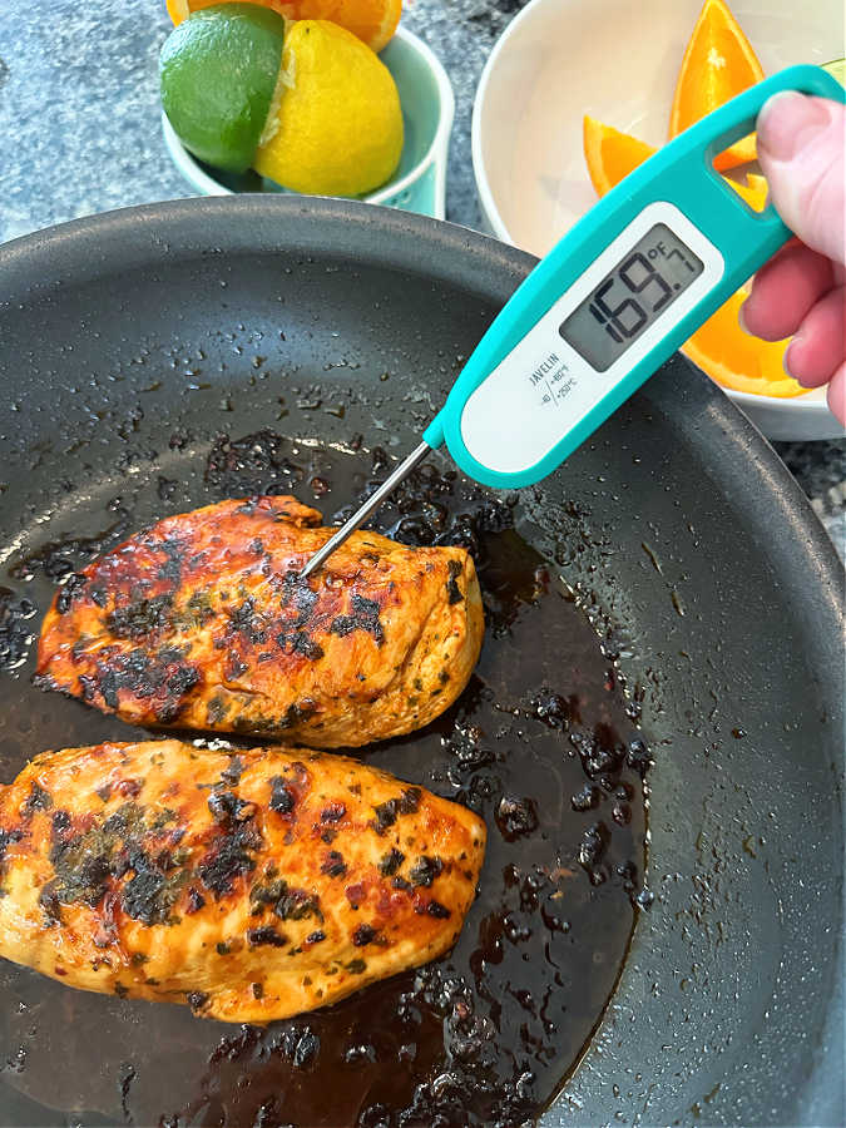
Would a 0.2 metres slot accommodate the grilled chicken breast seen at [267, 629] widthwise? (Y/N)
Y
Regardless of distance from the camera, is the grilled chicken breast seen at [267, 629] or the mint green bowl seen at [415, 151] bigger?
the grilled chicken breast
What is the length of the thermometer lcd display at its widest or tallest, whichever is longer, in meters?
0.044 metres
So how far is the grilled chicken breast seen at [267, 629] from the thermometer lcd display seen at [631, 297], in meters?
0.152 metres
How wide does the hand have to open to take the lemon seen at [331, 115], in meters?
0.064 metres
